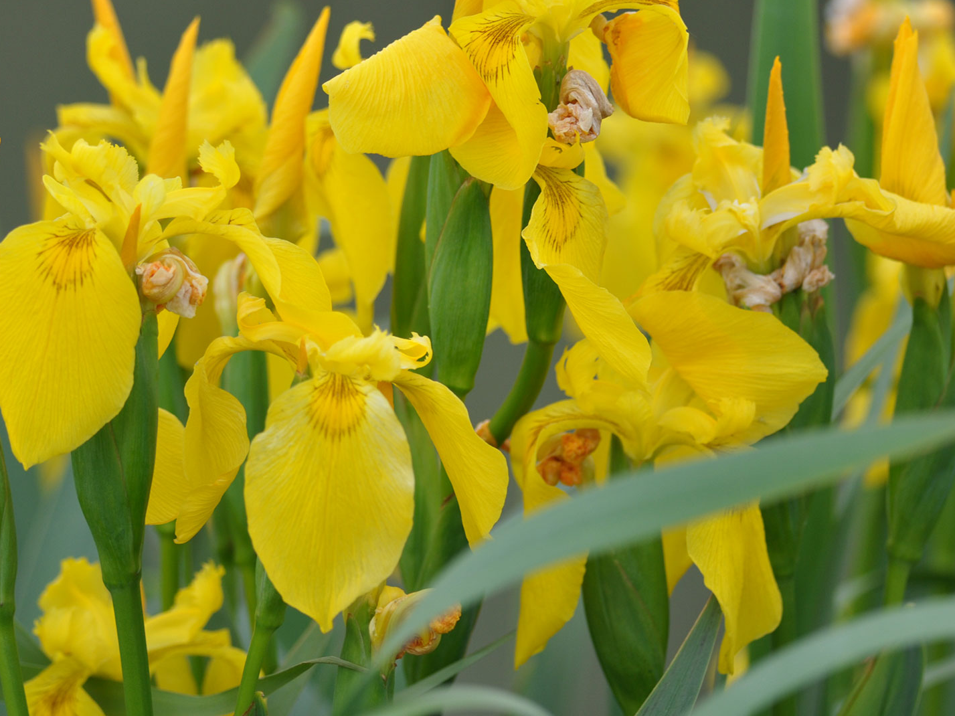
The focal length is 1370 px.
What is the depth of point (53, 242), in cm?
28.2
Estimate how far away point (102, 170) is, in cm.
29.1
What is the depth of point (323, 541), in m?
0.273
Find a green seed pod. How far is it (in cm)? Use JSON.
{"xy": [461, 285], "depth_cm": 31.3}
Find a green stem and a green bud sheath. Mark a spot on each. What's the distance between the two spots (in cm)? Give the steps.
Green stem: pixel (523, 388), depth ~ 33.1 cm
Green bud sheath: pixel (935, 466), depth ~ 33.4 cm
Gap across the image ~ 10.2 cm
Depth gap = 33.4 - 33.1 = 0.3 cm
Distance = sqrt(gap across the image**2 + depth gap**2) = sqrt(10.2**2 + 0.3**2) = 10.2 cm
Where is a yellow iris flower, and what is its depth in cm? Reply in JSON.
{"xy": [668, 424], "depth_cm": 32.1}
